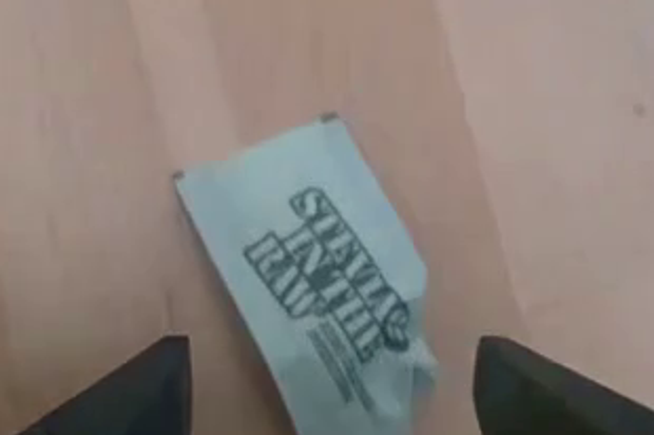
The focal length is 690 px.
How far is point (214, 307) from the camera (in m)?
0.116
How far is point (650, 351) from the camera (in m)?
0.140
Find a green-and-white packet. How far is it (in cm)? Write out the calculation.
Pixel: (315, 258)
Opposite edges: (254, 335), (418, 257)
Size in the image = sqrt((418 - 254)^2 + (335 - 257)^2) = 182 px
True size: about 3.2 cm
Distance from the camera = focal length * true size / size in the image = 690 * 3.2 / 182 = 12.1 cm
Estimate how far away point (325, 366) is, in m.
0.112
